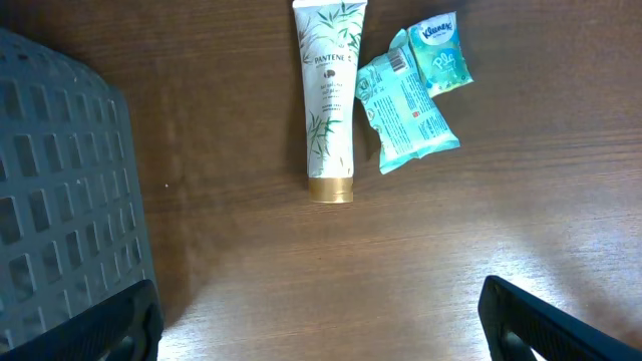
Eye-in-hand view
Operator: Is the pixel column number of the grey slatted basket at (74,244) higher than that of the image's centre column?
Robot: no
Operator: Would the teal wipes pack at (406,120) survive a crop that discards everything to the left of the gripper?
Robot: yes
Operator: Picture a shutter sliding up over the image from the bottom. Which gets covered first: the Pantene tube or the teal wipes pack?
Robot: the teal wipes pack
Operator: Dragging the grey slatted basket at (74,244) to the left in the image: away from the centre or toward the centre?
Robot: away from the centre
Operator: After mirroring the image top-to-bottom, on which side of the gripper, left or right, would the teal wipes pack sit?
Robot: right
